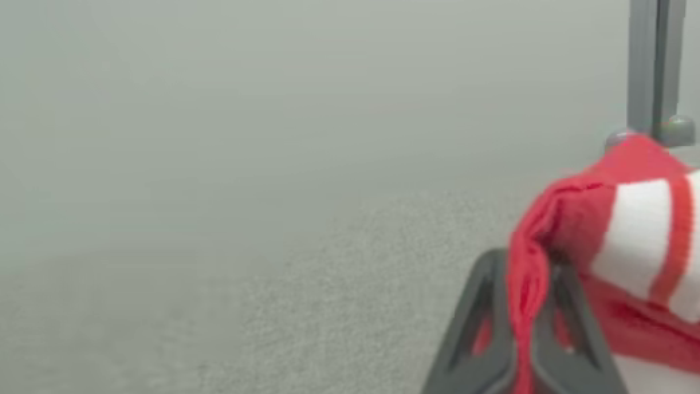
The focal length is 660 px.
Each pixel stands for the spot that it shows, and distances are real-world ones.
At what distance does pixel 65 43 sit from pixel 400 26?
0.29 metres

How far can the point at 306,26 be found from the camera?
0.64 m

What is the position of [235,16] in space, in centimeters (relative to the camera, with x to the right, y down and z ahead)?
(-9.6, -16.1, 64.3)

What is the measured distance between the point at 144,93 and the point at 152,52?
4.1 cm

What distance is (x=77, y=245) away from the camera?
0.77 m

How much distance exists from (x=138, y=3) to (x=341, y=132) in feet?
0.67

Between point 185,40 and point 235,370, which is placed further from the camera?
point 185,40

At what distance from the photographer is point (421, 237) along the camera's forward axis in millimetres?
355

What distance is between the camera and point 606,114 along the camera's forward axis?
657mm

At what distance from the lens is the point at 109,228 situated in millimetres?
756

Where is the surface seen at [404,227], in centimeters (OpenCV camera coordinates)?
(3.1, 1.7, 37.2)

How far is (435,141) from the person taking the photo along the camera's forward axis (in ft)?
2.25

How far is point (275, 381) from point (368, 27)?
1.404 ft

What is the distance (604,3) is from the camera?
1.979ft

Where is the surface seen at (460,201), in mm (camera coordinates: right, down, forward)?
(65, 3, 386)

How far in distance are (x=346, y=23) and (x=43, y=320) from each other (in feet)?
1.23

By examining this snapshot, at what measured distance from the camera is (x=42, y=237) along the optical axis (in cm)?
77.2

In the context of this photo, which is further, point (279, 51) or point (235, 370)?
point (279, 51)

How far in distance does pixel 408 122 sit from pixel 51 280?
36.5cm

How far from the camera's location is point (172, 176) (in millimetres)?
728
